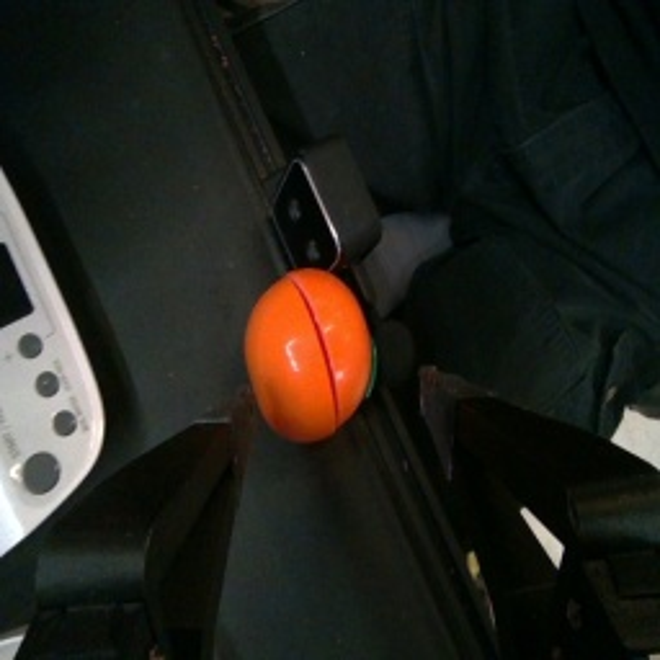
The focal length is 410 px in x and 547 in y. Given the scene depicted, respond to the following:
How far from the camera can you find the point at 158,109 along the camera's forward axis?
231 mm

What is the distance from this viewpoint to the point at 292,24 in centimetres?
43.8

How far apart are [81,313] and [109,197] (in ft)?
0.164

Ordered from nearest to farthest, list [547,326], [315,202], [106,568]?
[106,568] → [315,202] → [547,326]

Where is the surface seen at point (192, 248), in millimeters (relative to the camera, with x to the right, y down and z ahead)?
(-78, -36, 227)

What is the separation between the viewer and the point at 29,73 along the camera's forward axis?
216mm

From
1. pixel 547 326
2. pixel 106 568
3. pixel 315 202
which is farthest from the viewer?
pixel 547 326

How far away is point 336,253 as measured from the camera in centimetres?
20.0

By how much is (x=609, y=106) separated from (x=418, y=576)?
0.418m

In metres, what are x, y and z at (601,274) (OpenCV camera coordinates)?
(0.278, -0.045, 0.410)

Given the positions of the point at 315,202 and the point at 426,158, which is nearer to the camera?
the point at 315,202

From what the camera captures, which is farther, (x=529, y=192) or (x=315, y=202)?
(x=529, y=192)

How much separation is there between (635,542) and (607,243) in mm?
424

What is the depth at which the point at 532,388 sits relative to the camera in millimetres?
405

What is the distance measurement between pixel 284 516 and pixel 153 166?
6.51 inches

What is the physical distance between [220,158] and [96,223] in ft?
0.238

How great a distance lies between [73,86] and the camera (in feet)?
0.725

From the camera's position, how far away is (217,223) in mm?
233

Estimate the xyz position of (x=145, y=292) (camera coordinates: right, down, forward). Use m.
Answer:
(-0.100, -0.016, 0.218)

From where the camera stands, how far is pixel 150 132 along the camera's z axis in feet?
0.751

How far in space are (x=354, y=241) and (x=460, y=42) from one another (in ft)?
1.195

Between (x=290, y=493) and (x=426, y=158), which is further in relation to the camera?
(x=426, y=158)

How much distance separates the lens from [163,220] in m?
0.225
